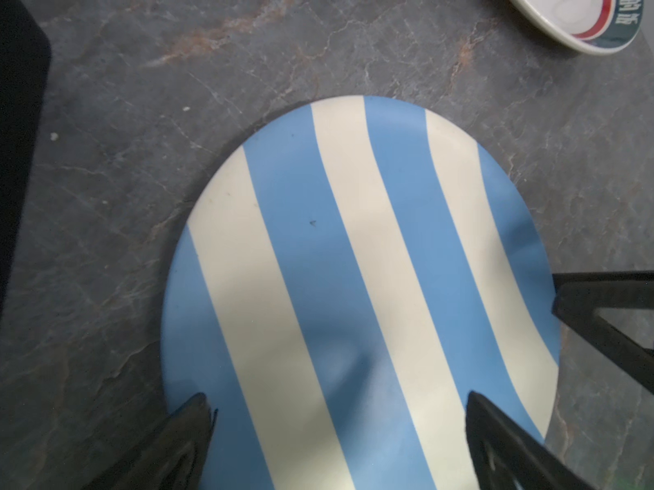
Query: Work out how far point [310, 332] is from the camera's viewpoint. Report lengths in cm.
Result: Around 11.9 centimeters
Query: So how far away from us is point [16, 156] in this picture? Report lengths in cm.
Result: Around 9.8 centimeters
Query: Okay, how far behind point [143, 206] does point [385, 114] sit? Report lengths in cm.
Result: Around 3.0 centimeters
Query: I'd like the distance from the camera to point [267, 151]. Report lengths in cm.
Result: Around 12.1 centimeters
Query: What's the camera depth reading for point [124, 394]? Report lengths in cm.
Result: Around 10.1 centimeters
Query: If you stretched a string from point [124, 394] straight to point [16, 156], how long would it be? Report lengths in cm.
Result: Around 8.5 centimeters
